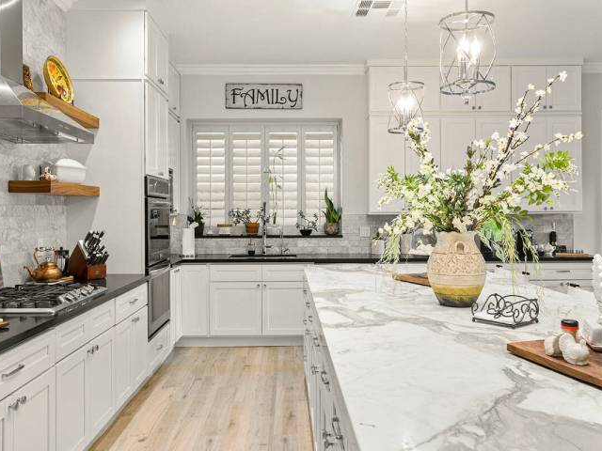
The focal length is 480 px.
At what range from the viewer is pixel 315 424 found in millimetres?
2331

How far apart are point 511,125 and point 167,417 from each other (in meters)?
2.68

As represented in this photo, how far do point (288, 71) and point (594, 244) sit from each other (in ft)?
12.6

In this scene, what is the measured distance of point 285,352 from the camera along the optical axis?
15.0ft

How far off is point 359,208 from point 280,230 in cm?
91

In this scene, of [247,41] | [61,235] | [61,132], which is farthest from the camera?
[247,41]

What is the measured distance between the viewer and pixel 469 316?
1.83 meters

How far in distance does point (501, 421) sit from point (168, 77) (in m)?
4.37

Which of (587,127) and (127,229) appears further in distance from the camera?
(587,127)

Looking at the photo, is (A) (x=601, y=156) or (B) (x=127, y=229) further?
(A) (x=601, y=156)

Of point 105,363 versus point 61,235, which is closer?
point 105,363

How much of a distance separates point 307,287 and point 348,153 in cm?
246

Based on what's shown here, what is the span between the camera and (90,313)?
251 centimetres

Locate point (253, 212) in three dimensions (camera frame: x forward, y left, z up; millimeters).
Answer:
(5421, 538, 144)

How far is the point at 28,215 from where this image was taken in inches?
123

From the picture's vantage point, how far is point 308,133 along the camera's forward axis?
5.43 meters

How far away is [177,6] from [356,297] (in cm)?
276

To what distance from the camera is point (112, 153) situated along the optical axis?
3.65 meters

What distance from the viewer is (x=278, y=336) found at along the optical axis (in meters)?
4.78

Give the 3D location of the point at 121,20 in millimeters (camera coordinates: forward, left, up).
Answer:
(3627, 1360, 1560)

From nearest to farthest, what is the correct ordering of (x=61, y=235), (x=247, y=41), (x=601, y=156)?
(x=61, y=235) → (x=247, y=41) → (x=601, y=156)

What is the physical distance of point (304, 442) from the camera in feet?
9.20

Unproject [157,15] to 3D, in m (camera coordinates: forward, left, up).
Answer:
(3.82, 1.15, 1.68)
